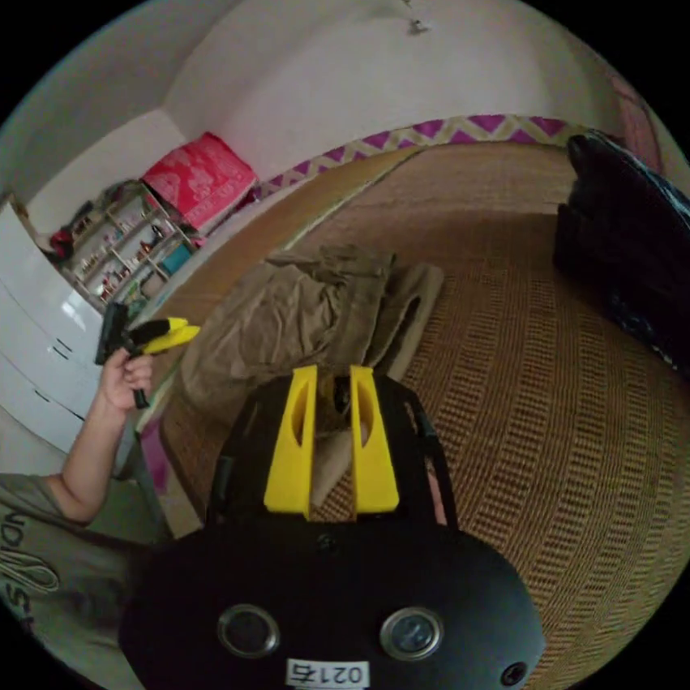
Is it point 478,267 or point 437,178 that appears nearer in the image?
point 478,267

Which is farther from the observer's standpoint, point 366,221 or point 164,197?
point 164,197

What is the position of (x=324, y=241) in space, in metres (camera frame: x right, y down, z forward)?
(-0.059, -0.315, 0.657)

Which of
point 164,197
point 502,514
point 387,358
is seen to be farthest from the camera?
point 164,197

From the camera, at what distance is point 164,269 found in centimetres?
232.0

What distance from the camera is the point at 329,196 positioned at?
1.051m

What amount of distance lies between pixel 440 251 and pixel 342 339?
0.911 ft

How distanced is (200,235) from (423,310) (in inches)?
118.01

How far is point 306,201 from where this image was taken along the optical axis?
119.0 cm

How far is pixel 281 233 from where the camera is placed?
0.916 metres

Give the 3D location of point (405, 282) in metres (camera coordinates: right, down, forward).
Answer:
(0.092, -0.097, 0.341)

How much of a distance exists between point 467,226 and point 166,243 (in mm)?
3304

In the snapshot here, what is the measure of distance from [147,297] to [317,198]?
255.6 cm

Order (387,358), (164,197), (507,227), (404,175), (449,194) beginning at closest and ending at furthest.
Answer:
1. (387,358)
2. (507,227)
3. (449,194)
4. (404,175)
5. (164,197)

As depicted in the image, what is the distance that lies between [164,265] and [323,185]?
7.748 feet

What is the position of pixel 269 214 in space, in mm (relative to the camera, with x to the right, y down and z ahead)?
(-519, -933, 1429)

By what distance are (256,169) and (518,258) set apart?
323.5cm

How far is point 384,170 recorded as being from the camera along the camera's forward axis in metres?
1.065

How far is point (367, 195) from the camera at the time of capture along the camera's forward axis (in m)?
0.825

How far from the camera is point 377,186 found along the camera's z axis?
0.882m

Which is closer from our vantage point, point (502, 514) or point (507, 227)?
point (502, 514)

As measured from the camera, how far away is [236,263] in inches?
36.82

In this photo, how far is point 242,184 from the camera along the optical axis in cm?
234.8
